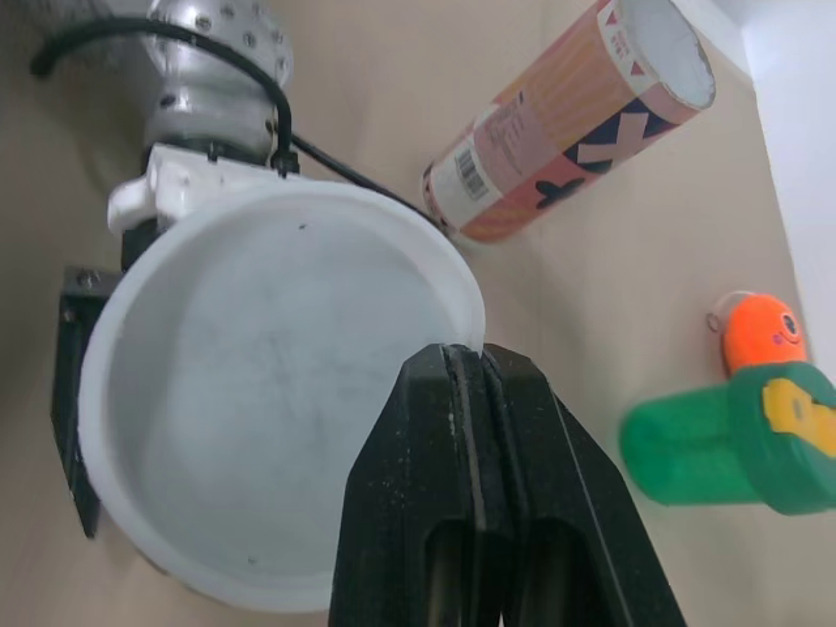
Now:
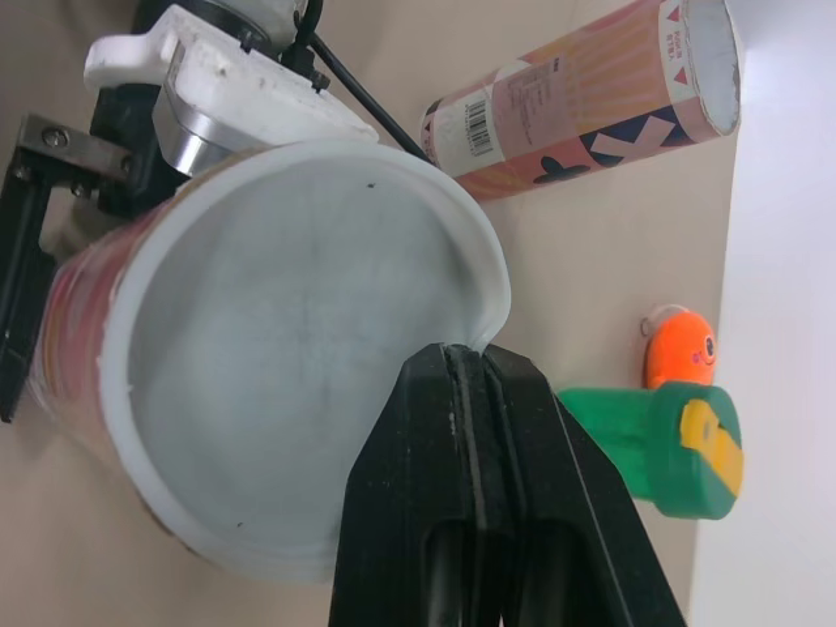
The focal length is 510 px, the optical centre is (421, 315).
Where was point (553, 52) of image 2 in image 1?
[516, 88]
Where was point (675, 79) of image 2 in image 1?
[632, 73]
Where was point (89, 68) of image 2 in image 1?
[110, 218]
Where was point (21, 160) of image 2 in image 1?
[66, 305]
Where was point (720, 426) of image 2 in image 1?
[814, 402]
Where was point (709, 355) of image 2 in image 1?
[793, 334]
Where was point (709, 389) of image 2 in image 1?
[789, 365]
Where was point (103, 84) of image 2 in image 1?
[123, 227]
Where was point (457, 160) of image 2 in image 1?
[461, 209]
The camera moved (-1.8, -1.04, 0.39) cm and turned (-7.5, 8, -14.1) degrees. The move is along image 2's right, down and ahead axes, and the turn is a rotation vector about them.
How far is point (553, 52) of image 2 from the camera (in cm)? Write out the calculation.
In image 1: (516, 88)
Lens distortion: small
Corrected for the turn = (516, 88) rotated by (7.5, -8, 14.1) degrees = (511, 33)
Parallax in x = 511 − 553 = -42 px
Pixels from centre = 511 − 421 = 90 px
Depth = (focal length × move right − pixels from centre × move ahead) ÷ parallax = (510 × (-1.8) − 90 × 0.39) ÷ (-42) = (-918 − 35.1) ÷ (-42) = -953.1 ÷ (-42) = 22.7 cm
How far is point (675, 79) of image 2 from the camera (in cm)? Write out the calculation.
In image 1: (632, 73)
Lens distortion: small
Corrected for the turn = (632, 73) rotated by (7.5, -8, 14.1) degrees = (624, 55)
Parallax in x = 624 − 675 = -51 px
Pixels from centre = 624 − 421 = 203 px
Depth = (focal length × move right − pixels from centre × move ahead) ÷ parallax = (510 × (-1.8) − 203 × 0.39) ÷ (-51) = (-918 − 79.17) ÷ (-51) = -997.17 ÷ (-51) = 19.6 cm
